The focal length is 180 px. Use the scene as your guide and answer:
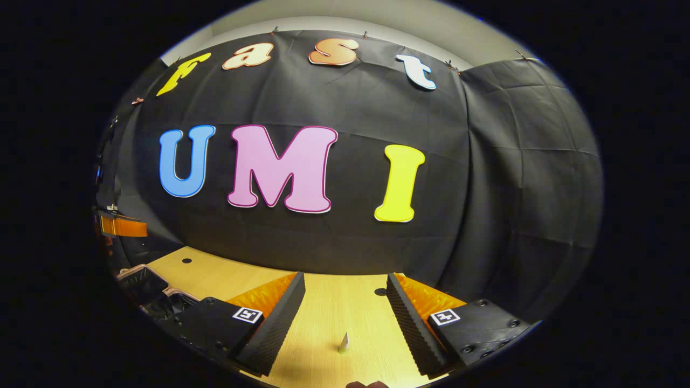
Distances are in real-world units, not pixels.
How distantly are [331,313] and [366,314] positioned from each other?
10.9cm

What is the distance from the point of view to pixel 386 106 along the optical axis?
0.54m

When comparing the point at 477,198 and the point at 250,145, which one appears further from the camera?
the point at 477,198

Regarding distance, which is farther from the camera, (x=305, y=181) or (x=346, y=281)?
(x=346, y=281)

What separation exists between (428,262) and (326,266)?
0.47m

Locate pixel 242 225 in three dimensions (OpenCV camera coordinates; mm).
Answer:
(-371, 109, 523)

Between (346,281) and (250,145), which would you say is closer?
(250,145)

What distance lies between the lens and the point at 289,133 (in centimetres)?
48.6

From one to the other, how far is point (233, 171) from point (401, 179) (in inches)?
22.76

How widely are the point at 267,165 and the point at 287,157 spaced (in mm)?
72

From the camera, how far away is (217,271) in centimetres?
48.4

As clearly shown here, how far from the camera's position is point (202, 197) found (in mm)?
466

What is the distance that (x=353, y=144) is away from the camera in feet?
1.76

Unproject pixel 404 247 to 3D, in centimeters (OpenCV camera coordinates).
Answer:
(23.8, 22.8, 65.0)

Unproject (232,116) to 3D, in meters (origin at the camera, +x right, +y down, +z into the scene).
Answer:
(-0.392, -0.319, 0.428)

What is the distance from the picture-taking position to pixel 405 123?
557 mm

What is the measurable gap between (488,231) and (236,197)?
0.99 m

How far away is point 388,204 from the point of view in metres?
0.59

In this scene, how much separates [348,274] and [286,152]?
573 mm

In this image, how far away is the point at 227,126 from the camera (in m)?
0.43

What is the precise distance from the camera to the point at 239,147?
0.45m
